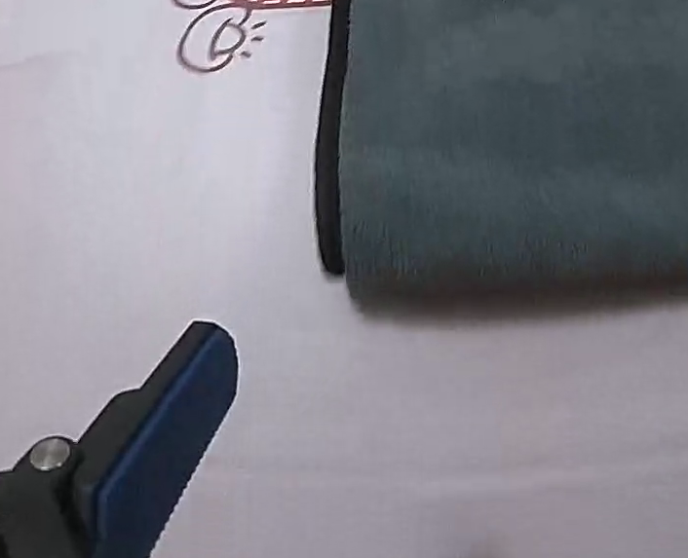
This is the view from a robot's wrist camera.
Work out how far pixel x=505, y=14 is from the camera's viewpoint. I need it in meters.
Estimated at 0.241 meters.
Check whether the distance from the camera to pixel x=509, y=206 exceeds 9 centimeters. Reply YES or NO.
YES
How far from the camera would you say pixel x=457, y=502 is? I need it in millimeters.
Maybe 205 millimeters.
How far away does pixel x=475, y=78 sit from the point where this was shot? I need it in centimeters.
It's 23.3 centimeters away.
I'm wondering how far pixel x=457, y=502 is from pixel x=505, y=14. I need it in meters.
It comes to 0.206 meters.
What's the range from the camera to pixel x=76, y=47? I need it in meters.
The depth is 0.307 meters.
